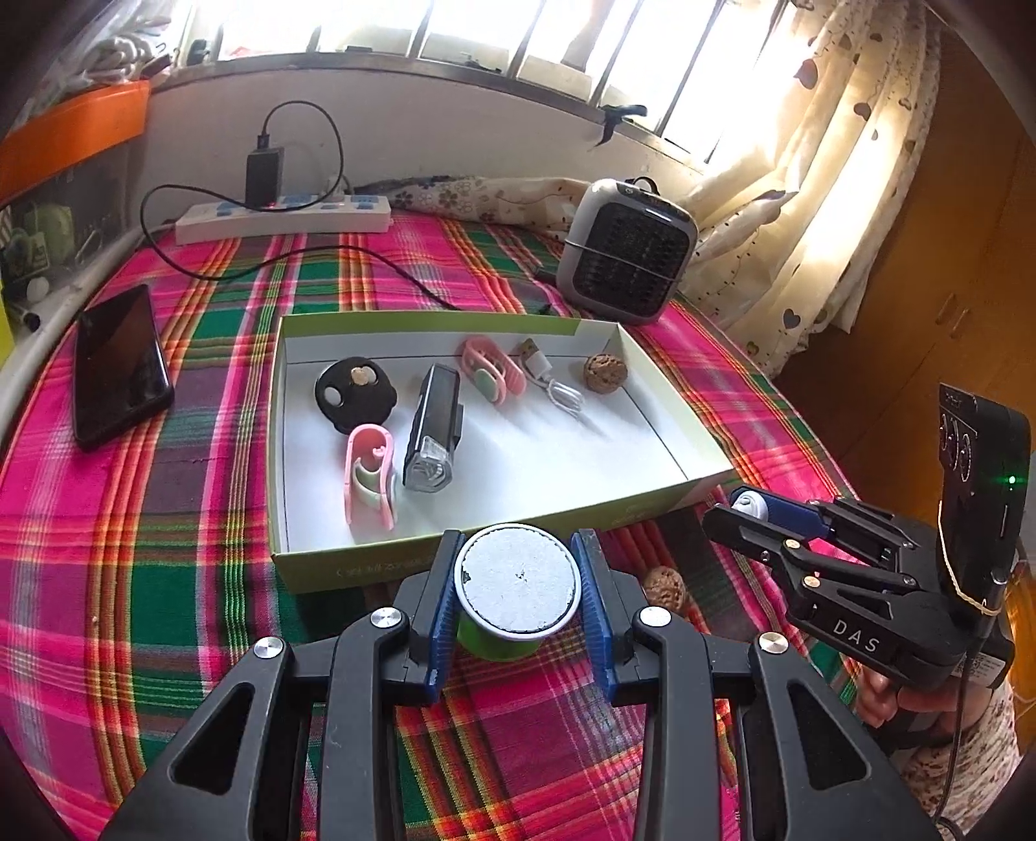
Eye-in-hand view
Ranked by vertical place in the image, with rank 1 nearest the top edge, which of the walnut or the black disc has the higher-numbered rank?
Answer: the walnut
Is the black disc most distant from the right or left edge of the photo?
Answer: right
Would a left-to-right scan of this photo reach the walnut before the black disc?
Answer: no
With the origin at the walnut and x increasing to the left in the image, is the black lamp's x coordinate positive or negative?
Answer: positive
